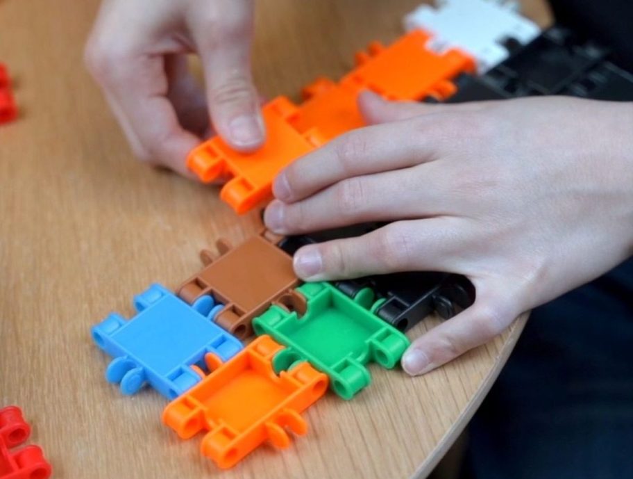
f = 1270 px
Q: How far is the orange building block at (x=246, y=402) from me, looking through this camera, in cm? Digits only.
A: 38.0
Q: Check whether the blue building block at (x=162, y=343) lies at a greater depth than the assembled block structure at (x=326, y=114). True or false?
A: False.
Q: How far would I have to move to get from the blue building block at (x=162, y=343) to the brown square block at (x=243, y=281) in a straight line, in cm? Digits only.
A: 3.4
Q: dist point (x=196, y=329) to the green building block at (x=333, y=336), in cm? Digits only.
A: 4.3
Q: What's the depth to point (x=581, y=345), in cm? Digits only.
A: 47.3
